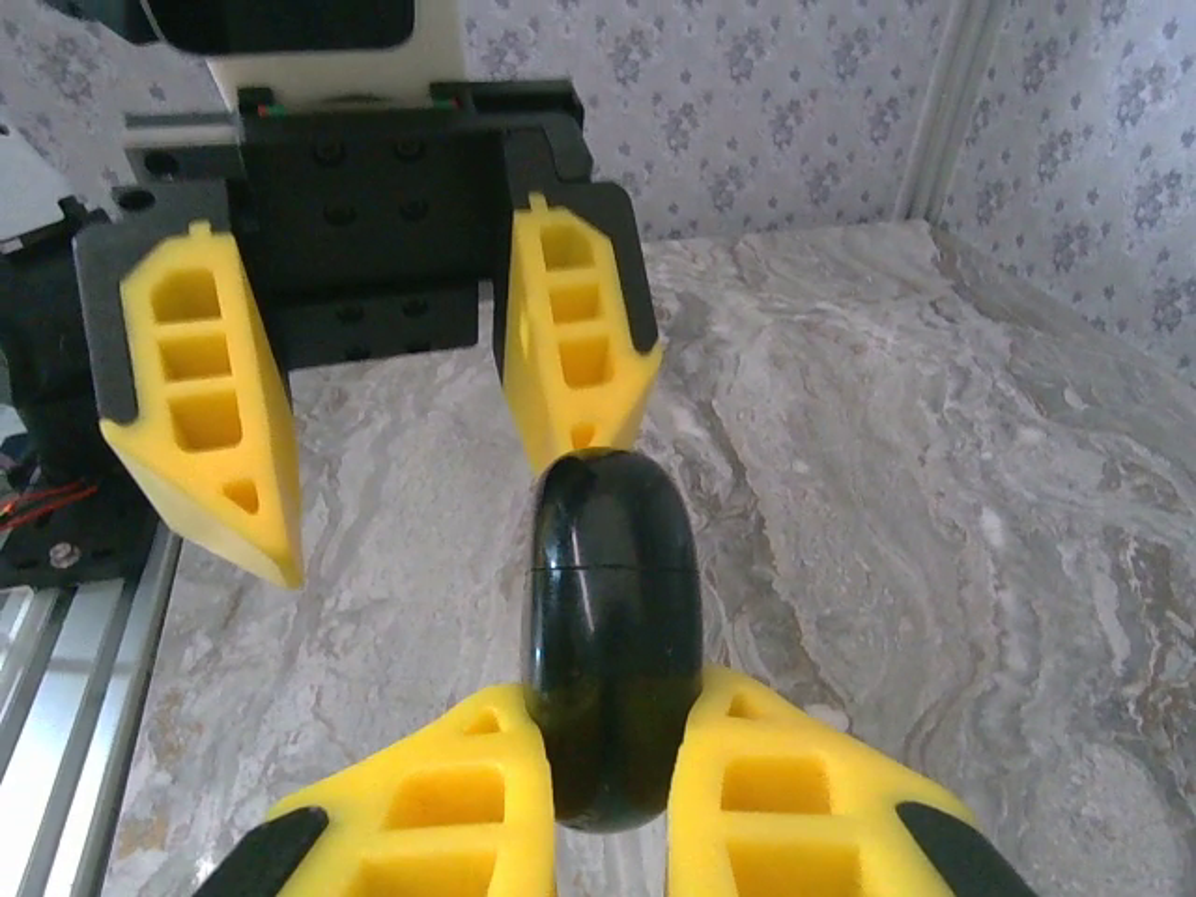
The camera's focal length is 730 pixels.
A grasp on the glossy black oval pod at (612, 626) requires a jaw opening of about 2.0 cm.
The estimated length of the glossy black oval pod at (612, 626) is 4.4 cm.
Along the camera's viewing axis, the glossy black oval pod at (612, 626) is 8.0 cm out.
